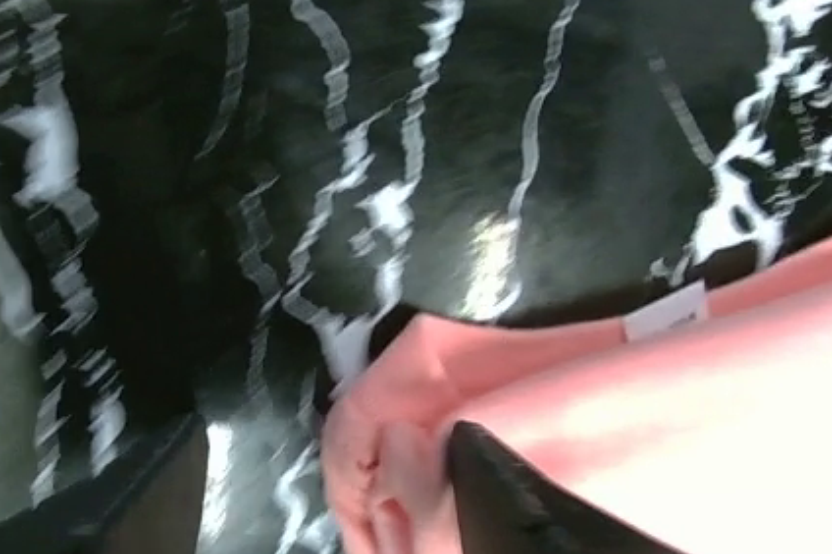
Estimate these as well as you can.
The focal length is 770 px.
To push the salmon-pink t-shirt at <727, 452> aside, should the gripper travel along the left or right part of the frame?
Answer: right
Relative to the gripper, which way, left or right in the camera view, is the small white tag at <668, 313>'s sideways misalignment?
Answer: right
